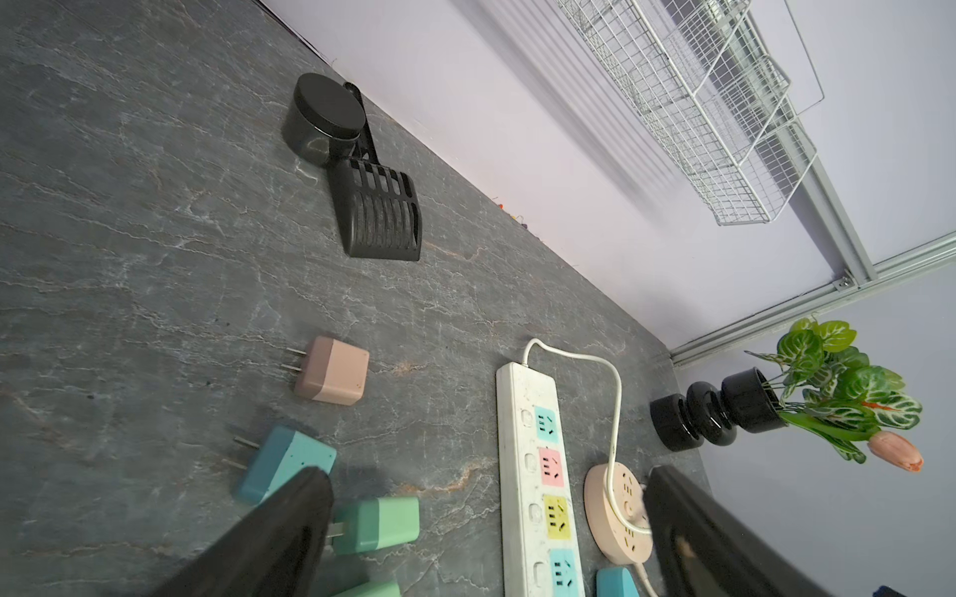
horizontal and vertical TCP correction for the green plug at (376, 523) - Left by 7 centimetres; down by 13 centimetres.
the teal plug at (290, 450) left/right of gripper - Left.
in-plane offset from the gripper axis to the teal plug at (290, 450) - Left by 12 centimetres; down by 9 centimetres.
